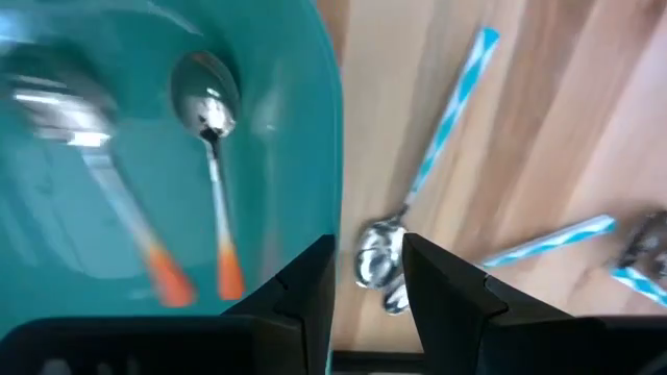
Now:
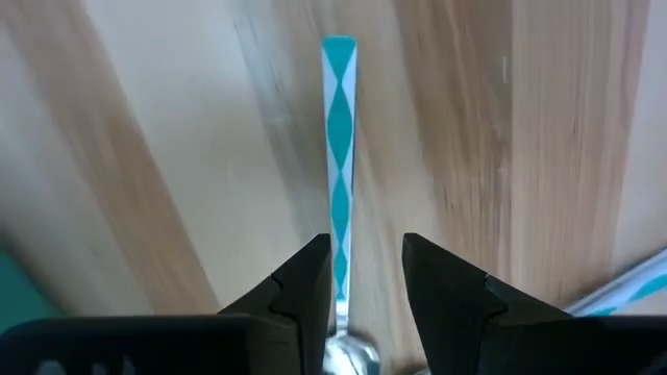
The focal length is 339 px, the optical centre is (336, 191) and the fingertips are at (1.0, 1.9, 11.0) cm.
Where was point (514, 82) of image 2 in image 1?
[558, 92]
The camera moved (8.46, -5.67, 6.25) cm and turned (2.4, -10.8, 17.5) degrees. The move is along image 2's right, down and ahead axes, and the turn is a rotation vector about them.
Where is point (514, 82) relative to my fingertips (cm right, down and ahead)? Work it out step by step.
Same point in image 1: (558, 92)
Lens distortion: small
Without the rotation = (558, 92) rotated by (-2.4, 10.8, -17.5) degrees = (611, 13)
Parallax in x = 611 - 514 = 97 px
Pixels from centre = 611 - 336 = 275 px
Depth = (focal length × move right - pixels from centre × move ahead) / parallax = (339 × 8.46 - 275 × 6.25) / 97 = (2867.94 - 1718.75) / 97 = 1149.19 / 97 = 11.8 cm
Right of the camera = (x - centre x) × depth / focal length = (514 - 336) × 11.8 / 339 = 6.2 cm
Down from the camera = (y - centre y) × depth / focal length = (82 - 191) × 11.8 / 339 = -3.8 cm
Offset = (right, down, depth) - fingertips = (6.2, -3.8, 11.8) - (1.0, 1.9, 11.0) = (5.2, -5.7, 0.8) cm
Between the fingers? no
